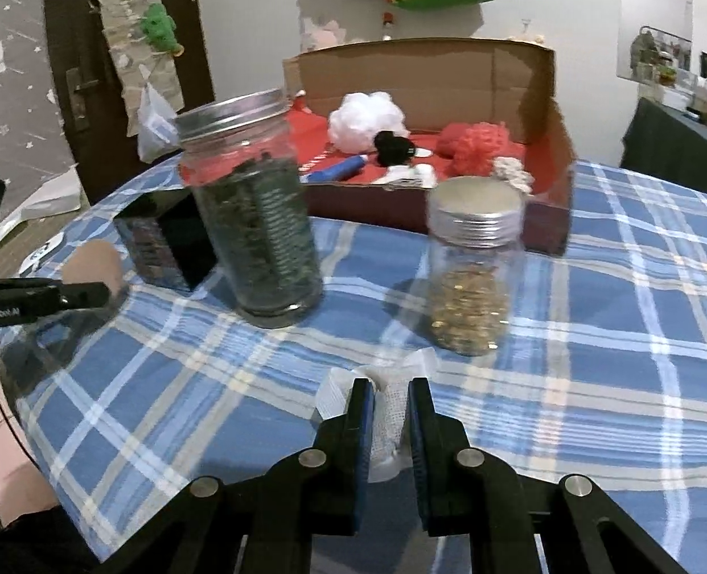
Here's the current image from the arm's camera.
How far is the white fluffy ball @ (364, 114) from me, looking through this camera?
370 mm.
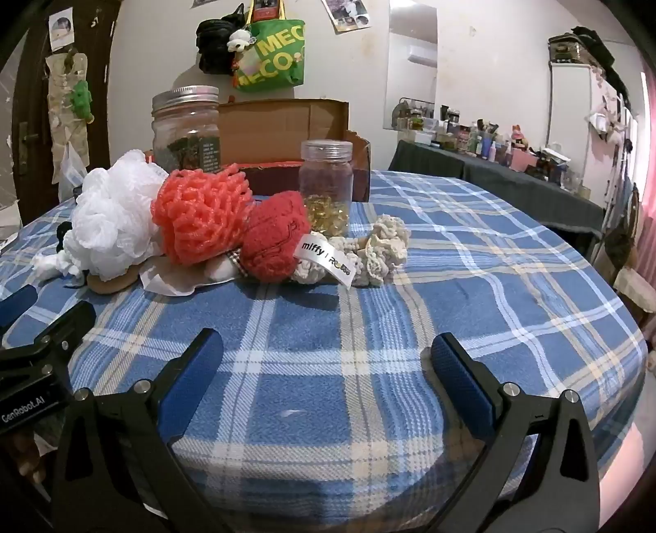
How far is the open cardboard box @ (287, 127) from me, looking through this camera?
468 mm.
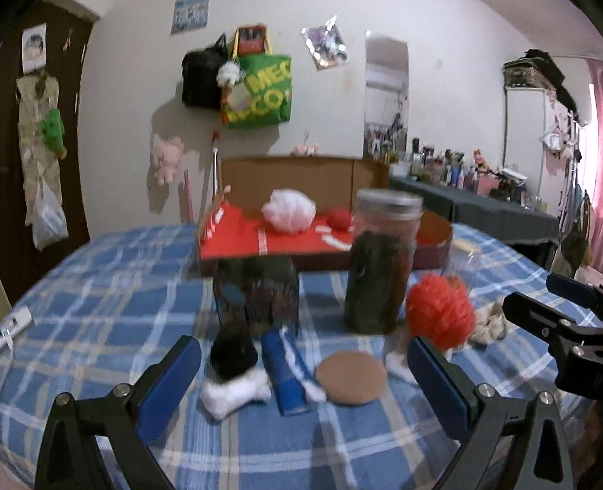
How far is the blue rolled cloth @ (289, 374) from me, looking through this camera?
161 mm.
